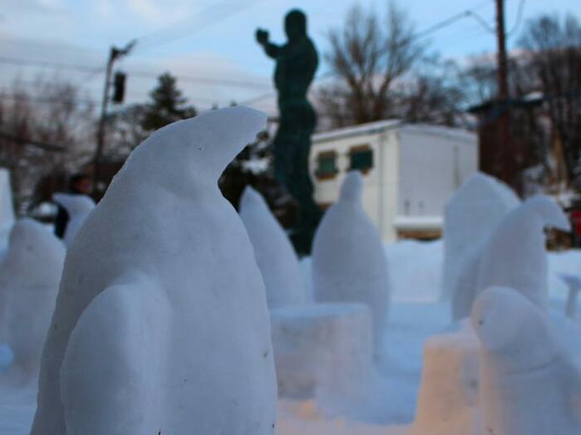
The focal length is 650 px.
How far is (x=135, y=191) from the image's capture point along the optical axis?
1707 mm

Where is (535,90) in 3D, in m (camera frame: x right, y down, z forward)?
(9.97, -5.19, 26.59)

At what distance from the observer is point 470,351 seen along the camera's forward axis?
3.39m

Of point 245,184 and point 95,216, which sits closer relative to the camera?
point 95,216

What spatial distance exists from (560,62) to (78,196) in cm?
2467

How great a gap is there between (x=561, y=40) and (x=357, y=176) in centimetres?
2526

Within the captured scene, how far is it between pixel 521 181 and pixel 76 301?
21757 mm

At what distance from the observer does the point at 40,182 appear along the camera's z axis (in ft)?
79.5

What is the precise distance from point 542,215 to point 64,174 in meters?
22.7

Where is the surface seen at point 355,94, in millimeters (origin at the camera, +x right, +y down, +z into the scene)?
(2508, -4731, 25093)

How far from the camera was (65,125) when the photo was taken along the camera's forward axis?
84.9 ft

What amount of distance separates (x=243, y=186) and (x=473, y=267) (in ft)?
54.5

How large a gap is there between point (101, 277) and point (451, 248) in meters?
8.82

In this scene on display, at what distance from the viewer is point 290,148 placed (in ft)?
30.6

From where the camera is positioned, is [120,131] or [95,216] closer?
[95,216]

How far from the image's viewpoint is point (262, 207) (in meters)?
5.27

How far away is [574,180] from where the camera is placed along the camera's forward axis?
65.3ft

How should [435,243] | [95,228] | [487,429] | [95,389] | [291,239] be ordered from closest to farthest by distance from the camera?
[95,389]
[95,228]
[487,429]
[291,239]
[435,243]

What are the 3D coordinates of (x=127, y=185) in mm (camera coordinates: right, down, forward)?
(-427, -85, 1721)

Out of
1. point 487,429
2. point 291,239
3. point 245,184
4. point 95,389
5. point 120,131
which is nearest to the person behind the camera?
point 95,389

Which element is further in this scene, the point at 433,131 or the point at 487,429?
the point at 433,131

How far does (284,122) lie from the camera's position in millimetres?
9317

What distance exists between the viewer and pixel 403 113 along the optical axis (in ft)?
83.3
